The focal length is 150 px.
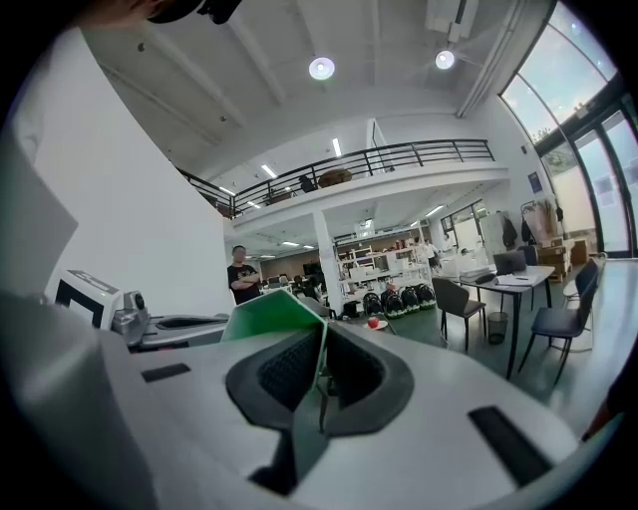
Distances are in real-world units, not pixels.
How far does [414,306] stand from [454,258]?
1.32m

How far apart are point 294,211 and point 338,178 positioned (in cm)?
144.3

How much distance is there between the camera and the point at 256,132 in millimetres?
3624

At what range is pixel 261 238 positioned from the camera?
5050 millimetres

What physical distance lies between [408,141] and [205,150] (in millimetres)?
6311

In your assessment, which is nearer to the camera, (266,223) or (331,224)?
(266,223)

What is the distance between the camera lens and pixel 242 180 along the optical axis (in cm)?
641.2

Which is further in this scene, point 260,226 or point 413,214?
point 413,214

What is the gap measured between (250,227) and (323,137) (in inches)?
168.40

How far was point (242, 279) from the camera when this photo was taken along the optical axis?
5.807 ft

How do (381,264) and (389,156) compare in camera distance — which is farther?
(381,264)

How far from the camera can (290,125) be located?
11.532ft

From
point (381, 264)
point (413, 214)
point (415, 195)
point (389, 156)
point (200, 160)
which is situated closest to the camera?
point (389, 156)

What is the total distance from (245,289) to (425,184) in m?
3.86

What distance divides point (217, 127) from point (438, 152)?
20.354 ft

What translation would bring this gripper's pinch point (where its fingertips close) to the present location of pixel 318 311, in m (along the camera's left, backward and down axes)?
(0.028, -1.708, 0.737)

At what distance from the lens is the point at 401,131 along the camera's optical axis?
10.484 ft

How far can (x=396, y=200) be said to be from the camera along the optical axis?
3834 mm

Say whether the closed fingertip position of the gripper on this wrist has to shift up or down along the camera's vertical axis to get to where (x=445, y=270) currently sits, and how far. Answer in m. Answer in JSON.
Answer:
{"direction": "down", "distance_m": 0.206}

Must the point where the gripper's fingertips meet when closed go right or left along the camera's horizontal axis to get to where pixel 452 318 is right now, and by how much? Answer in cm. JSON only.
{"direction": "right", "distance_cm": 199.9}

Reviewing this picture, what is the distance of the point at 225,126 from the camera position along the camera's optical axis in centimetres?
331.4

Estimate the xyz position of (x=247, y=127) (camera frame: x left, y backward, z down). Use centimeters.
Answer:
(219.9, -349.4, -362.6)

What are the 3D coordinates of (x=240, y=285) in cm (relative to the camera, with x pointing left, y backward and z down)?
(100.6, -171.5, 45.5)

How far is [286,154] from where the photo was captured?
554.7cm

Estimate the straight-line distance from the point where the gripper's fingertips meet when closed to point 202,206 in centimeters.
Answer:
203.9

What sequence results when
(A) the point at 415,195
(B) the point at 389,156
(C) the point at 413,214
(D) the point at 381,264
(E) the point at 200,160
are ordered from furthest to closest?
(D) the point at 381,264
(C) the point at 413,214
(E) the point at 200,160
(A) the point at 415,195
(B) the point at 389,156

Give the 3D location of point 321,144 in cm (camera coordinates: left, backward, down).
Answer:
(-0.8, -524.1, -412.4)
